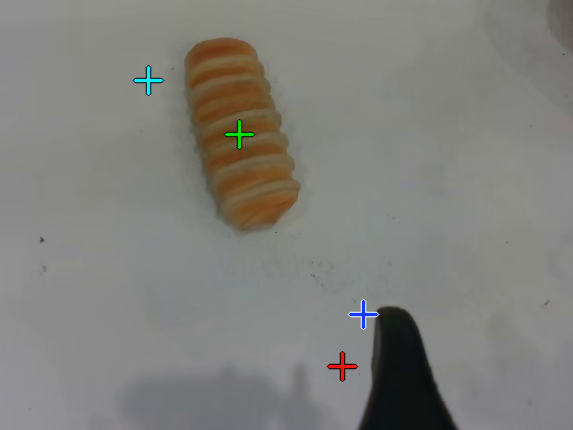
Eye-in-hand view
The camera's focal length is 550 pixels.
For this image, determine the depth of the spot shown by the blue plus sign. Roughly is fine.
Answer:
It's roughly 36 centimeters from the lens.
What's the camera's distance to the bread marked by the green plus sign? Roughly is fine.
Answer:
About 34 centimeters.
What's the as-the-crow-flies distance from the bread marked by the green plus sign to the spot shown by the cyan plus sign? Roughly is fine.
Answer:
9 centimeters
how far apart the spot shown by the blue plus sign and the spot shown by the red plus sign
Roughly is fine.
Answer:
About 4 centimeters.
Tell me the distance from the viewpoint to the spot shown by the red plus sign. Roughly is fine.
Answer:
That's 34 centimeters.
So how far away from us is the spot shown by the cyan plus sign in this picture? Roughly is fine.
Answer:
The depth is 39 centimeters.
